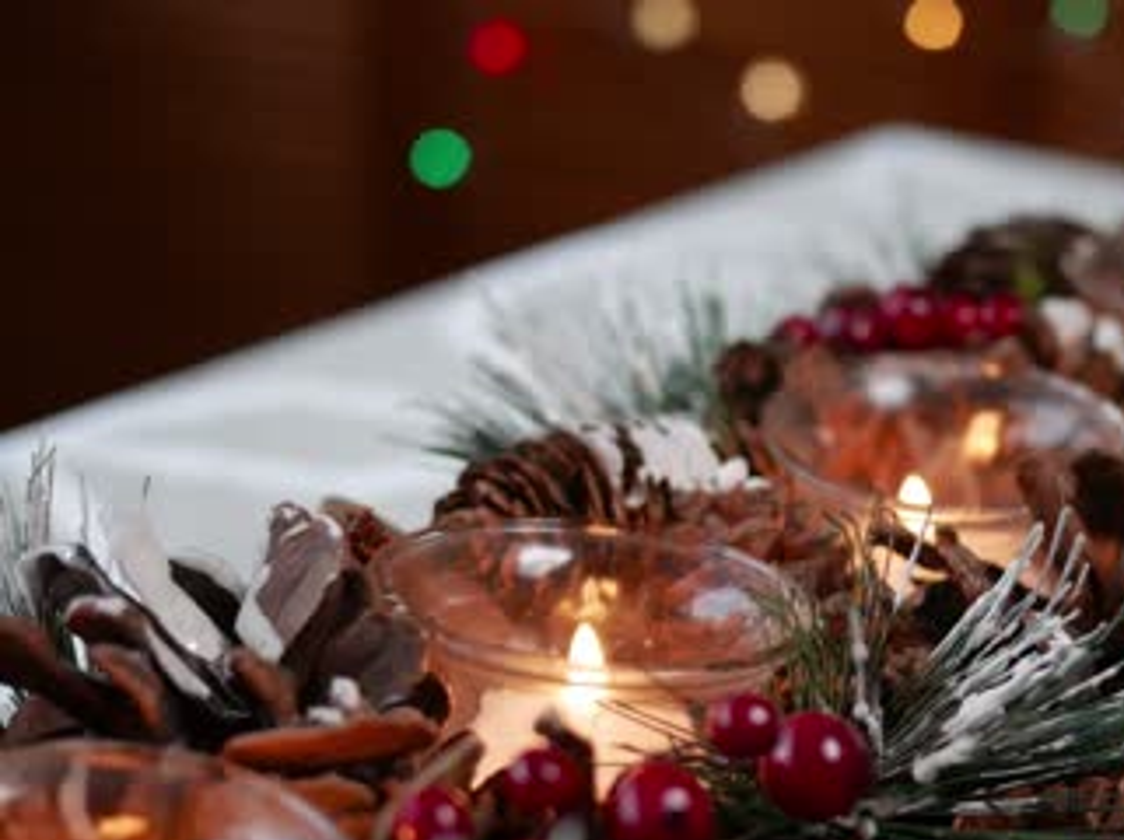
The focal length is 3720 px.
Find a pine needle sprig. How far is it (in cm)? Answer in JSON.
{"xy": [586, 372], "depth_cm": 75.3}
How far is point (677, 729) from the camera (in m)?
0.532
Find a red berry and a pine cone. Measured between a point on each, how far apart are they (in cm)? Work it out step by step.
Red berry: pixel (817, 768), depth ≈ 51.6 cm
Pine cone: pixel (649, 505), depth ≈ 60.3 cm
Gap in the image plane ≈ 4.5 cm
Depth gap = 60.3 - 51.6 = 8.7 cm
Total distance = √(gap in the image plane² + depth gap²) = √(4.5² + 8.7²) = 9.8 cm
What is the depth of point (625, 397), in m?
0.718
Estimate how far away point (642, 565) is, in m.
0.561
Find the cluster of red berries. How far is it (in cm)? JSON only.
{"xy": [905, 320], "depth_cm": 70.7}
